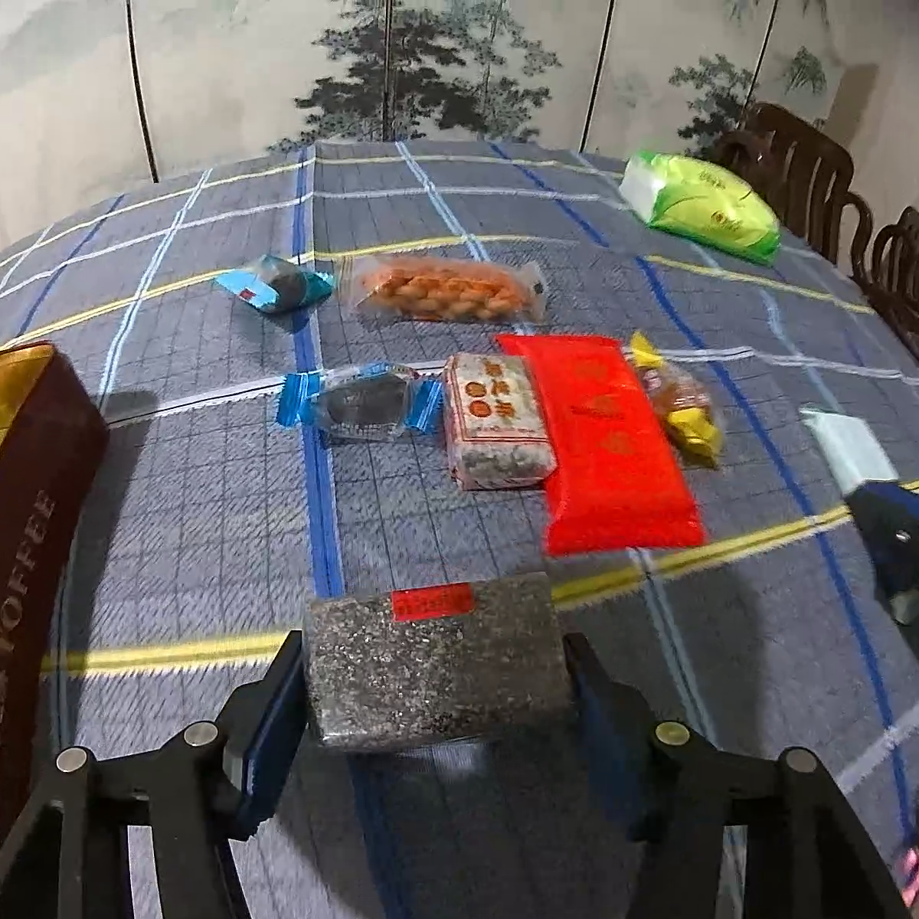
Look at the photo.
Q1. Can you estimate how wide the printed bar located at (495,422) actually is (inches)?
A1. Just about 1.3 in.

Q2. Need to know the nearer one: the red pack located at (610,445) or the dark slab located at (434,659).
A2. The dark slab, I think.

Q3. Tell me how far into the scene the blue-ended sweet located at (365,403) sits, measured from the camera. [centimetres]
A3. Roughly 16.0 cm from the viewpoint.

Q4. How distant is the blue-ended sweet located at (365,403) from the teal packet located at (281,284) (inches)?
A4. Roughly 3.4 in in a straight line.

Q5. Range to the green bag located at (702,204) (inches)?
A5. 10.7 in or so.

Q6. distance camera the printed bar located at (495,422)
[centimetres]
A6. Maybe 14.7 cm.

